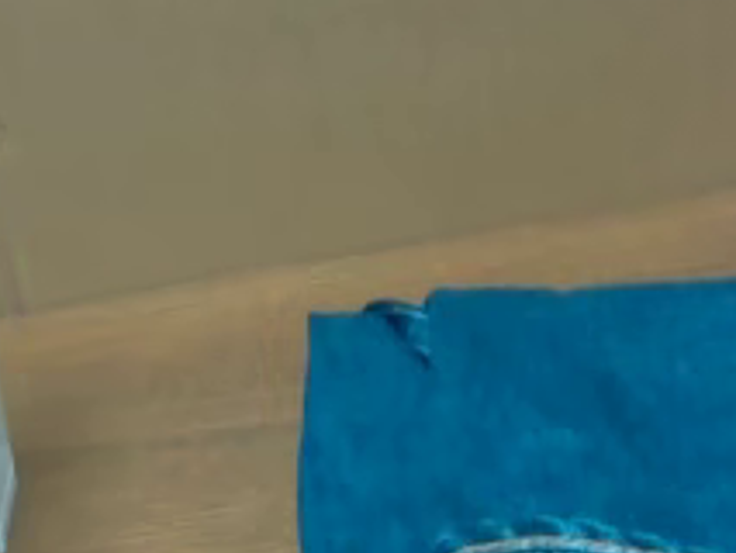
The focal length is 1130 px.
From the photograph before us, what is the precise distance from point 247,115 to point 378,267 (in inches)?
4.21

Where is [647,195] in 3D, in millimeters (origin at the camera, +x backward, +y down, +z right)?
(-653, -43, 146)

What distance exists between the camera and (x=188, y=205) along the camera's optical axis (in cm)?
61.4

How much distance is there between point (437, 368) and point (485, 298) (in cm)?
5.7

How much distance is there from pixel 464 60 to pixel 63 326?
254mm

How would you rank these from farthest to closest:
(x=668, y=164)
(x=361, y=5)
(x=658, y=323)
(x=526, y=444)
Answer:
(x=668, y=164) → (x=361, y=5) → (x=658, y=323) → (x=526, y=444)

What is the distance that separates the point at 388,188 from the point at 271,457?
215 millimetres

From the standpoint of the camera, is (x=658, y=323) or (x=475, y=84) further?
(x=475, y=84)

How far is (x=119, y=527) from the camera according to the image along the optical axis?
1.390 feet

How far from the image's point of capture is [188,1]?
0.57 meters

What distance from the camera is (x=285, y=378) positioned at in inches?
20.33

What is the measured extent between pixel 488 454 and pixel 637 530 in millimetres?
49

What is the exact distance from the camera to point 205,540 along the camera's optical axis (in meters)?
0.41

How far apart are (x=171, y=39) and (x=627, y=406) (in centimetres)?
31.9

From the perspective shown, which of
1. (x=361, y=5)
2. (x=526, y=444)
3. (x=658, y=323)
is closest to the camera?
(x=526, y=444)

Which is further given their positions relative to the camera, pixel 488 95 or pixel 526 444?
pixel 488 95

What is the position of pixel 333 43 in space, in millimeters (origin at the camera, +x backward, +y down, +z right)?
(-596, -121, -20)

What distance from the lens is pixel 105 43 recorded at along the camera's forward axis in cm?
57.6

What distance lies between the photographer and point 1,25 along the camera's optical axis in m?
0.56

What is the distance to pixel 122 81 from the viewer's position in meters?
0.58

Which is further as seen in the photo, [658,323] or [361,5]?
[361,5]

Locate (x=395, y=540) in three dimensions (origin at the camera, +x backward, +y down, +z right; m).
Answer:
(-0.322, 0.075, 0.007)

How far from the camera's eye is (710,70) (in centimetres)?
63.3
